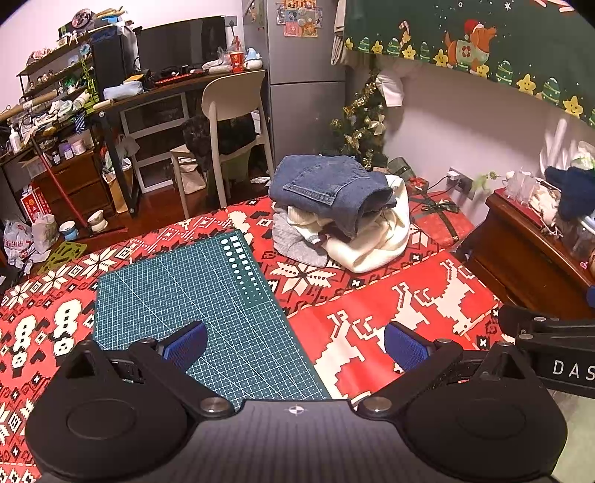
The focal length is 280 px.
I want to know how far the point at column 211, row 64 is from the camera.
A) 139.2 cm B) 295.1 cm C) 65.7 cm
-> A
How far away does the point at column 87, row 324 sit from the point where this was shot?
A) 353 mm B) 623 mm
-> A
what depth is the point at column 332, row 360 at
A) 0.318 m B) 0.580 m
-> A
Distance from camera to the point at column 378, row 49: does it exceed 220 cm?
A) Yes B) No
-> B
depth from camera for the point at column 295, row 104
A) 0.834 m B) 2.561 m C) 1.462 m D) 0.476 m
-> C
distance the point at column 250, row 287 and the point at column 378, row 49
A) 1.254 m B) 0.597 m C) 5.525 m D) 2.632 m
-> A
